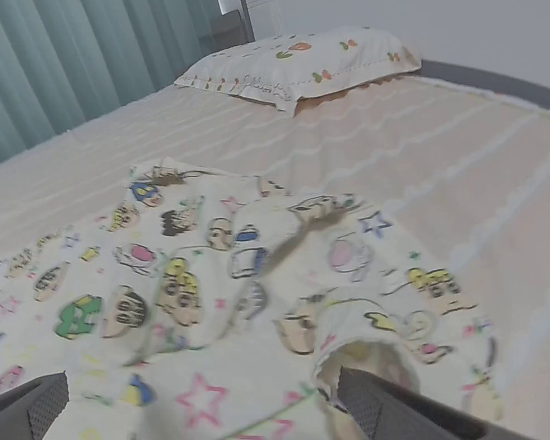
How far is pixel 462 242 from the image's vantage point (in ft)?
0.73

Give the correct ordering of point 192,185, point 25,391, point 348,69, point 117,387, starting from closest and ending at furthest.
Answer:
point 25,391 → point 117,387 → point 192,185 → point 348,69

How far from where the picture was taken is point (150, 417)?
0.13 metres

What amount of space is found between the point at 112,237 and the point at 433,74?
0.78 meters

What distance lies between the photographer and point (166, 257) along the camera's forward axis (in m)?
0.25

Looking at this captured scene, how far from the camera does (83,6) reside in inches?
39.72

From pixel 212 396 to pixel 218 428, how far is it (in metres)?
0.02

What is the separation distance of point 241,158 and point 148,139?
0.968 ft

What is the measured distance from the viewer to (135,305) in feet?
0.64

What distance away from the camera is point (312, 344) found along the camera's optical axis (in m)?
0.15

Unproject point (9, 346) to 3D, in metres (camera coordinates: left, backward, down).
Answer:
(0.232, -0.175, 0.117)

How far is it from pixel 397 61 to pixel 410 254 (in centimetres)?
60.2

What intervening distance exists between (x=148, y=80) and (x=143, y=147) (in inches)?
43.18

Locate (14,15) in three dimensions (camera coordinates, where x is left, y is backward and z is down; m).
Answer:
(1.129, -0.824, -1.010)

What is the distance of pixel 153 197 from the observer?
324 mm

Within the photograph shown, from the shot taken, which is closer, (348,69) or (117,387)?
(117,387)

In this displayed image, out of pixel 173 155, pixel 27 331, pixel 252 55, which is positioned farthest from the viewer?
pixel 252 55

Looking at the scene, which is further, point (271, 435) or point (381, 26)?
point (381, 26)

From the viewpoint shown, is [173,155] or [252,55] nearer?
[173,155]

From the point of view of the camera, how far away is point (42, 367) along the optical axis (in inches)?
6.25

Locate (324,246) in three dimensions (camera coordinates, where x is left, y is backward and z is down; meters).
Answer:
(-0.039, -0.234, 0.020)

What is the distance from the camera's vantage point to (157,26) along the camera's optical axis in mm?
1286

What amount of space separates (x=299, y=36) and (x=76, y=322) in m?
0.98
